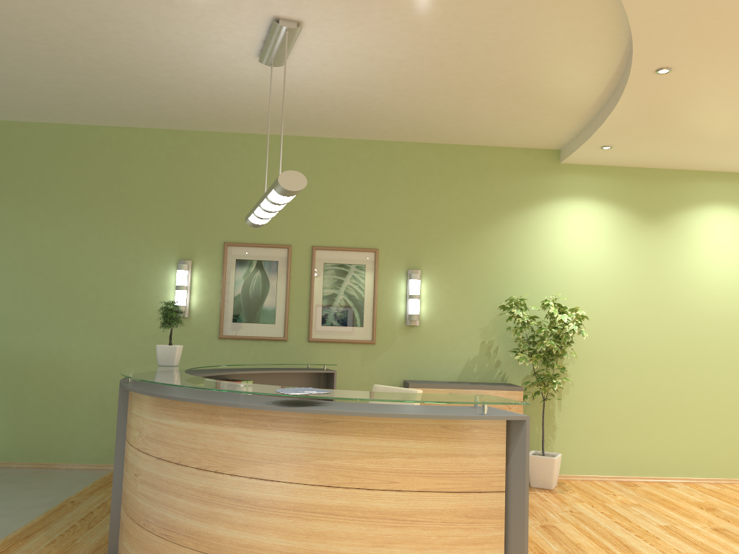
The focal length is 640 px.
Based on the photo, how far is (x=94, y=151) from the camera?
21.8 feet

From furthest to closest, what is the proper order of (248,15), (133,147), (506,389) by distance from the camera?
(133,147) → (506,389) → (248,15)

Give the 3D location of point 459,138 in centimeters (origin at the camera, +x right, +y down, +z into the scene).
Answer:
(94, -145, 670)

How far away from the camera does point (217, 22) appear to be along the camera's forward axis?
4353mm

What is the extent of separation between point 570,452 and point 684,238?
2626mm

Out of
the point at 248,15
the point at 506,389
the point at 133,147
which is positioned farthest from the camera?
the point at 133,147

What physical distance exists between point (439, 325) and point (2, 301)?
444 cm

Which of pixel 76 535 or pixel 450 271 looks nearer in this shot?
pixel 76 535

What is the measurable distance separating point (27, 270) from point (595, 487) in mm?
6091

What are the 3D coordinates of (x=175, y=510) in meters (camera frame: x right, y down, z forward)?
(-0.98, 1.18, 3.25)

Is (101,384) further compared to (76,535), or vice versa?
(101,384)

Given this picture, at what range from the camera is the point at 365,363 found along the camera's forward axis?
21.7ft

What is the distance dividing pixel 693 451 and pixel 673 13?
482cm

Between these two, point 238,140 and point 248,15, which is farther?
point 238,140

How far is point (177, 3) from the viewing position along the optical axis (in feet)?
13.5

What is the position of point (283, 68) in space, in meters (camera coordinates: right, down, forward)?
(-0.68, -1.65, 5.08)

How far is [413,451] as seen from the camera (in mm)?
2881

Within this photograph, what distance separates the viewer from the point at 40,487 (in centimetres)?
556

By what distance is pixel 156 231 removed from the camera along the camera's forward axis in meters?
6.61

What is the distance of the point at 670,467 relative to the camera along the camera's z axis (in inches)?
264

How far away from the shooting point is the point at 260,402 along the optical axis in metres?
3.10

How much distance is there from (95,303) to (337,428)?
4.47 m

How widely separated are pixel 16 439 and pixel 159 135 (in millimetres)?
3376
